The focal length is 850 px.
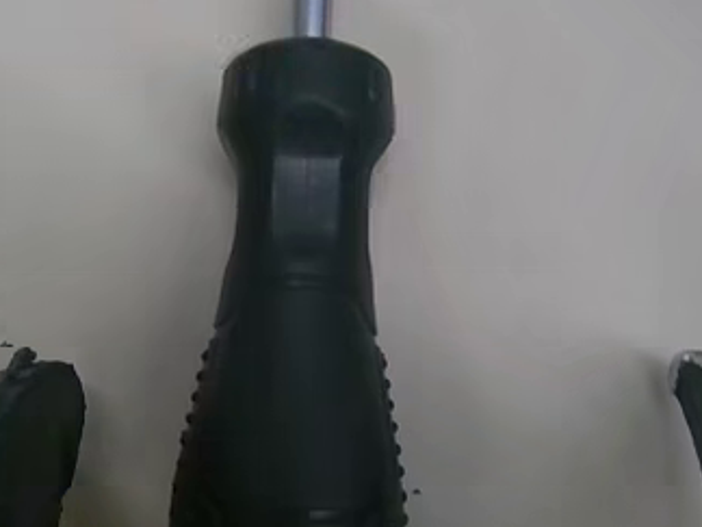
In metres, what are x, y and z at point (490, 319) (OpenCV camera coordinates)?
(0.016, 0.007, 0.103)

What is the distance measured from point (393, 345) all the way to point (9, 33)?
6.1 centimetres

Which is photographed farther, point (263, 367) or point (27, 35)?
point (27, 35)

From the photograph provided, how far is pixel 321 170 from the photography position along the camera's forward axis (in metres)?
0.09

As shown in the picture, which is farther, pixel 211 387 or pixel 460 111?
pixel 460 111

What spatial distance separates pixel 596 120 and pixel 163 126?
5.3cm

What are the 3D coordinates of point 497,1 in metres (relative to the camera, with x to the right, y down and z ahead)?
(0.018, -0.032, 0.109)

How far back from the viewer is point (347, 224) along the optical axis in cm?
9.2

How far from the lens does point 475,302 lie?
10.3 cm

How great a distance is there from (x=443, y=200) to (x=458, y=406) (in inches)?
0.97

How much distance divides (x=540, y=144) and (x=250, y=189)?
1.48 inches

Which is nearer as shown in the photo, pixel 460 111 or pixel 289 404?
pixel 289 404

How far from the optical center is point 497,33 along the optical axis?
10.9cm

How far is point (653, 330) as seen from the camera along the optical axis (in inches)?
4.09

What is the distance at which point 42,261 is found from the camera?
3.94 inches

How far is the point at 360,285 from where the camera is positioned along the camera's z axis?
0.301 feet

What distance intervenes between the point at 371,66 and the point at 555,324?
3.7 centimetres

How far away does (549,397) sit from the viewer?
10.2 cm

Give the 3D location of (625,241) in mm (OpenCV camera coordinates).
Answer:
(33, -2, 106)

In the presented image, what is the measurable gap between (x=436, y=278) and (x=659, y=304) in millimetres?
27

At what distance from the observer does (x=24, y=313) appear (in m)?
0.10
